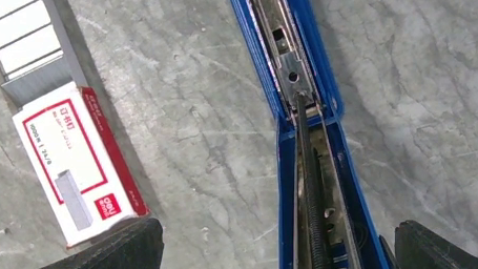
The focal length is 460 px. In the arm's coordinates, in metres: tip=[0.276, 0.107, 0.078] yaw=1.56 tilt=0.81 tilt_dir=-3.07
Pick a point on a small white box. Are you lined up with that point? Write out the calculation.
Small white box: at (78, 161)
Going straight down, the gripper lands at: (296, 203)
Offset right in the image: about -0.100 m
Offset up in the image: about 0.020 m
Image right, in the arm's axes = (cos(yaw), sin(yaw)) = (cos(1.56), sin(1.56)) = (0.011, 1.000)
Image up, in the arm's axes = (-sin(yaw), cos(yaw)) = (-1.000, 0.011)
Move = offset right * image right + offset up * image up = -0.100 * (0.011, 1.000) + 0.020 * (-1.000, 0.011) = (-0.021, -0.100) m
Goal = tip + move = (0.276, 0.107) + (-0.021, -0.100) = (0.255, 0.007) m
Distance to move = sqrt((-0.021)^2 + (-0.100)^2) = 0.102 m
Lined up (within 0.02 m)? 0.102 >= 0.02, so no
